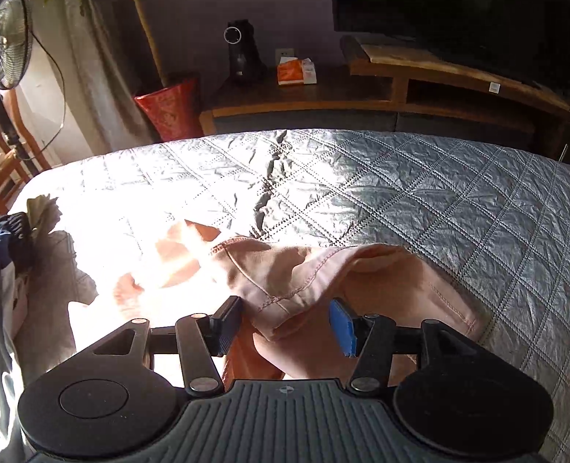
For the spot at (286, 38) and the spot at (149, 35), which is farther from the camera?
Answer:
spot at (286, 38)
quick q: the spot at (283, 178) under 40cm from the cam? Return a boolean.
Answer:
True
Which one is more distant from the lens: the spot at (189, 297) or the spot at (214, 201)?
Answer:
spot at (214, 201)
Report the depth value at the spot at (413, 193). I need it in cm.
Answer:
26.9
What is the distance between the spot at (286, 38) and the spot at (413, 193), measured point to point? I need it in cm.
Answer:
86.1
Taking depth into account, what's the distance between the spot at (283, 178) and the spot at (466, 76)? I need it in cm.
Answer:
70.8
So how far away from us is the spot at (466, 76) in this picture? I need it in cm.
Answer:
56.6
